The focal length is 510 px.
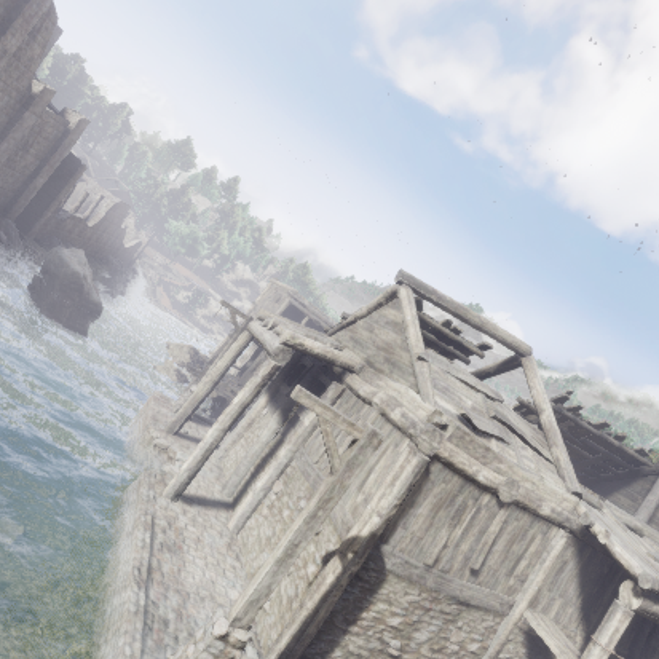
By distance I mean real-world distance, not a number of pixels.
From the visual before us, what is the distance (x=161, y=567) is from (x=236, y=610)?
3.85 m

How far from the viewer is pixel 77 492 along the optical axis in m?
13.6

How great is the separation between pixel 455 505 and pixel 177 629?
19.2 feet

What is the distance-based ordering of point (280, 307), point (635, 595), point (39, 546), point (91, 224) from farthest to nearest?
point (91, 224) → point (280, 307) → point (39, 546) → point (635, 595)

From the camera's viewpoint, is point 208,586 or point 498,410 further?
point 498,410

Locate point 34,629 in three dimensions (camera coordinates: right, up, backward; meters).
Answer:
(-4.83, -5.00, -8.77)

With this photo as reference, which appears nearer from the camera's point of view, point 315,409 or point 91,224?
point 315,409

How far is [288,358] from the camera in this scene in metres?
14.1

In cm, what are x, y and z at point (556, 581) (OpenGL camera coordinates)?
(569, -632, -1186)

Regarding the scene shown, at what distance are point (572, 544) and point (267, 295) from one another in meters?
37.6

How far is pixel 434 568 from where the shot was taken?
1064cm

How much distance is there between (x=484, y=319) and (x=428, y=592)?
7931 mm

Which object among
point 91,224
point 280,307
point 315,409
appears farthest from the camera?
point 91,224

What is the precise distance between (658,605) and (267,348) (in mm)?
11177

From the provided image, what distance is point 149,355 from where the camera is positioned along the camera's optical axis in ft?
124

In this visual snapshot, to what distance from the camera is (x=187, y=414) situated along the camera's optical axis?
18.1 metres

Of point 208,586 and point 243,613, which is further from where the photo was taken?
point 208,586

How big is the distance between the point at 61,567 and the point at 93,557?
2.92 ft

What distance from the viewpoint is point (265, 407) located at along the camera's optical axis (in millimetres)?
18679

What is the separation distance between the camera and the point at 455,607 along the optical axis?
11000 mm

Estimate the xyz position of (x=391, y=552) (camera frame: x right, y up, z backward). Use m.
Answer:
(1.32, -4.65, -10.24)

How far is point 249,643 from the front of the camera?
10.1 meters

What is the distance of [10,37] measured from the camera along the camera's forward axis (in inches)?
1154
